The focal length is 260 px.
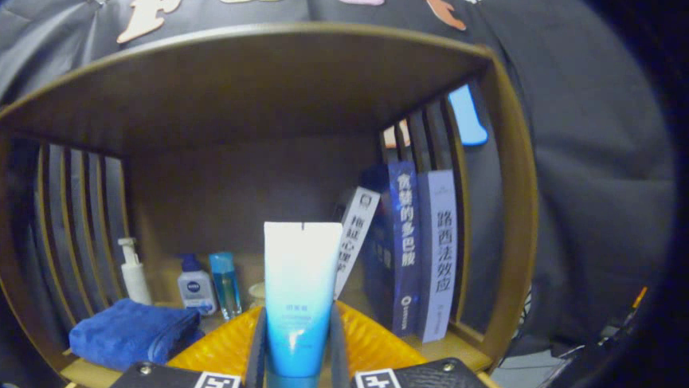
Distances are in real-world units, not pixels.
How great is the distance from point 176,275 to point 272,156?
0.34 m

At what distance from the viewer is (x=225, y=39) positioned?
0.15 metres

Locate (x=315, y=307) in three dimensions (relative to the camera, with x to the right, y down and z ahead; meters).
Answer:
(-0.013, 0.064, 0.117)

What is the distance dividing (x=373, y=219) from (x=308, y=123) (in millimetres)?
205

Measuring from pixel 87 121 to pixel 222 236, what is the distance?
0.34 m

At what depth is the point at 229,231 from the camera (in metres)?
0.46

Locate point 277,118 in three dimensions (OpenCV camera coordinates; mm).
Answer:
(-96, -131, 366)

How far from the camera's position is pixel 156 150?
0.40 meters

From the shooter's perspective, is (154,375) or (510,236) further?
(510,236)

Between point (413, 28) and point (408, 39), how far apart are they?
71.7 cm

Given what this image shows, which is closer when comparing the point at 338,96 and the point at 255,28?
the point at 255,28

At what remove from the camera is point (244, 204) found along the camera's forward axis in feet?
1.53

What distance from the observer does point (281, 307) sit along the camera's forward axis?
4.53 inches

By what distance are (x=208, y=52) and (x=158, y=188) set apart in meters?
0.39

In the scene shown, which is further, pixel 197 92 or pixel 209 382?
pixel 197 92

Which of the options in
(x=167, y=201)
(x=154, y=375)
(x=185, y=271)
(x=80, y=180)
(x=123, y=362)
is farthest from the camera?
(x=167, y=201)

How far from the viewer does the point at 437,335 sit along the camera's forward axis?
10.94 inches

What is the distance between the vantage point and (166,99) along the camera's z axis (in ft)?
0.73

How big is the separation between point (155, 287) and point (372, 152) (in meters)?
0.56

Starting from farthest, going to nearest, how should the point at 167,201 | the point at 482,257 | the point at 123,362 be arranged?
the point at 482,257 > the point at 167,201 > the point at 123,362

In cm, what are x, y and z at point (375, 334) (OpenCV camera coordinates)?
(1.7, 7.1, 10.0)

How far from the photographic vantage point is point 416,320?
0.30 meters

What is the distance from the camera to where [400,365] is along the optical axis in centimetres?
7.4
